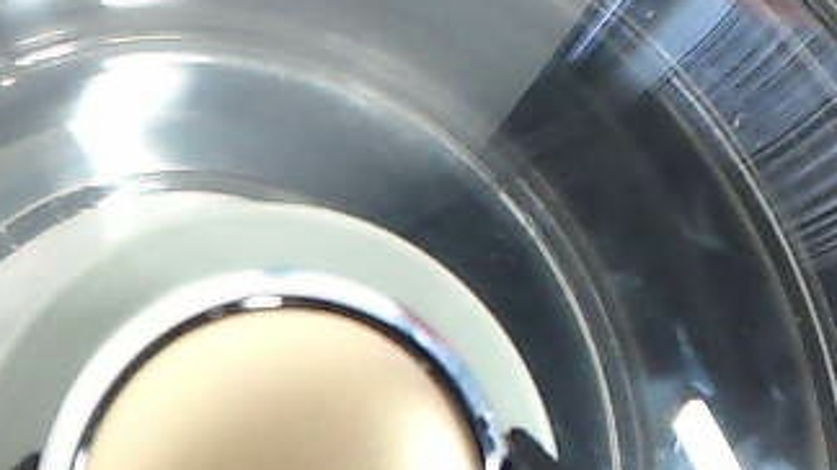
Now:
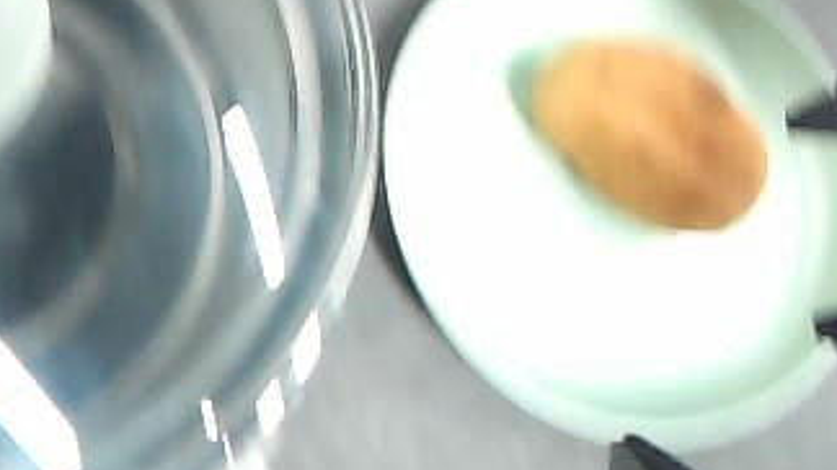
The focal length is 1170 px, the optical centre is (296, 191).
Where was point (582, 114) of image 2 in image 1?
out of view
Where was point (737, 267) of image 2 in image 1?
out of view
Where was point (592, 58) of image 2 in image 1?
out of view
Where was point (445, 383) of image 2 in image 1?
out of view
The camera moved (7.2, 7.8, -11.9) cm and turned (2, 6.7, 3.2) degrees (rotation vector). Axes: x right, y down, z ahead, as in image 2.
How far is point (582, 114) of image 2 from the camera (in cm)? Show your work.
Same point in image 1: out of view, so can't triangulate
Depth: about 44.1 cm
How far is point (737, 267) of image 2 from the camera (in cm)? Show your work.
Same point in image 1: out of view, so can't triangulate
Depth: about 47.9 cm
